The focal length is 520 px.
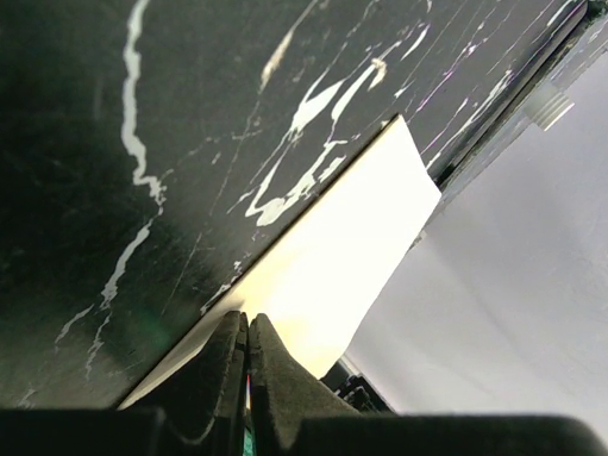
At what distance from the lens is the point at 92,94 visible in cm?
3.9

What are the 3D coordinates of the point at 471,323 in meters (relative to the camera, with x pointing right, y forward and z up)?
(0.231, 0.736, -0.133)

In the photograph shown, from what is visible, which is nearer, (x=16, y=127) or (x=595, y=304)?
(x=16, y=127)

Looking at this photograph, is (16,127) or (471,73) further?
(471,73)

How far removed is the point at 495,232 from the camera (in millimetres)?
669

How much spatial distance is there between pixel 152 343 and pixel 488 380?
733mm

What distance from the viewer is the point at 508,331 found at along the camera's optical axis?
0.707 meters

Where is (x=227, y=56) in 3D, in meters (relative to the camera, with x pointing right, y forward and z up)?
(-0.007, 0.049, 0.016)

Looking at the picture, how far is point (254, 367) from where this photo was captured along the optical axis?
96mm

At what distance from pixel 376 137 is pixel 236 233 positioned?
1.70 inches

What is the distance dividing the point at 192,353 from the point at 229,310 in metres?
0.017

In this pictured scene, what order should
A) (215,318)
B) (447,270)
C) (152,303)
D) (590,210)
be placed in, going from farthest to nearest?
(447,270), (590,210), (215,318), (152,303)

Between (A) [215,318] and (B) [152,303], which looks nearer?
(B) [152,303]

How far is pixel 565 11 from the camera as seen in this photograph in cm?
17.2

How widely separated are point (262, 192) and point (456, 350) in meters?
0.738

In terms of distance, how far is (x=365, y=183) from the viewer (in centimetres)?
13.5

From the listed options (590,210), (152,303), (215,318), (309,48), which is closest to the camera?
(309,48)

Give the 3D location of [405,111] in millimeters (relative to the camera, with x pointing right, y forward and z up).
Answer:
(22, 118, 26)

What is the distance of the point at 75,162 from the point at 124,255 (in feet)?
0.079

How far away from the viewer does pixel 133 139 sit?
4.7 cm

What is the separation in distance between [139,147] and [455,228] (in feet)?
2.235

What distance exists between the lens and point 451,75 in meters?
0.124

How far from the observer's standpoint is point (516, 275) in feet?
2.205
